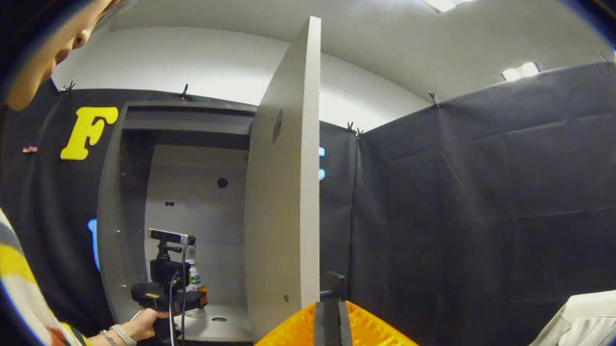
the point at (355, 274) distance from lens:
41.0 inches
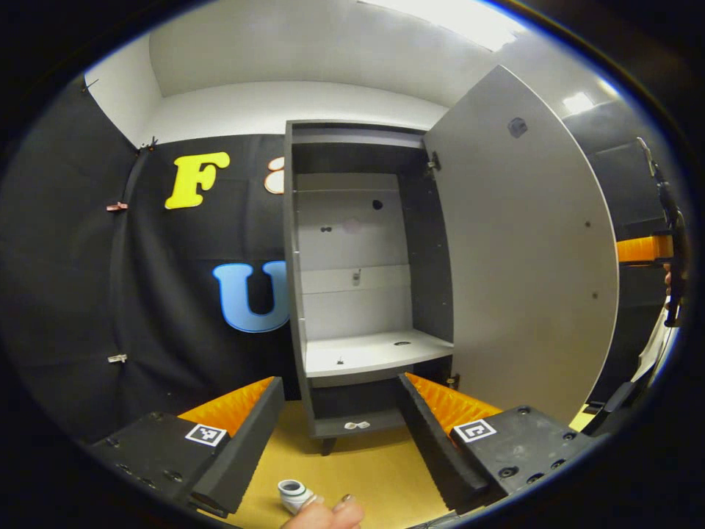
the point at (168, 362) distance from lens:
26.1 inches
